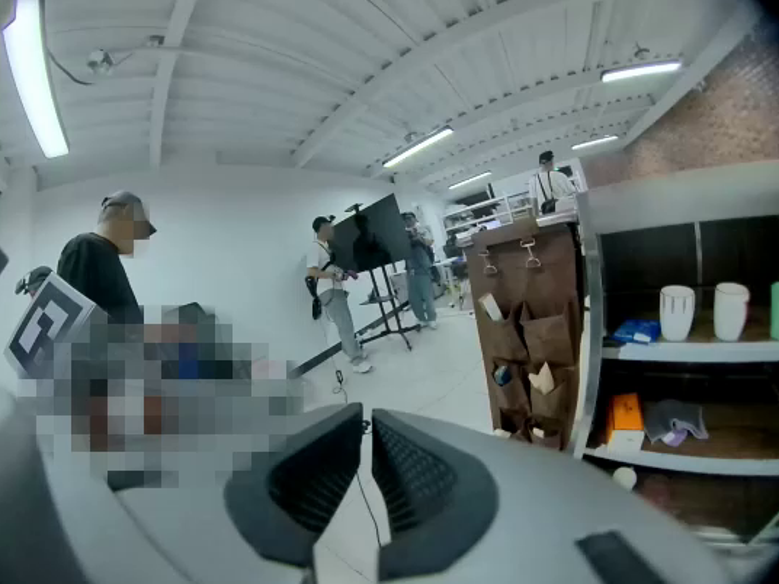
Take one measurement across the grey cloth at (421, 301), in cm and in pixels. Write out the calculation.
True size: about 64.7 cm
Edge pixels: (418, 272), (424, 322)
Apparent size = sqrt((424 - 418)^2 + (322 - 272)^2) = 50 px
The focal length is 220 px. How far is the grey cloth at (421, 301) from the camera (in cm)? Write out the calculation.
Depth = focal length * true size / apparent size = 220 * 64.7 / 50 = 284.7 cm
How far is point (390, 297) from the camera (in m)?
2.59
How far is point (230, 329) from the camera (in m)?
2.03
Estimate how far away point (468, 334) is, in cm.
222.1
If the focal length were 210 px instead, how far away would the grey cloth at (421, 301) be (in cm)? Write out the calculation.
Depth = focal length * true size / apparent size = 210 * 64.7 / 50 = 271.7 cm
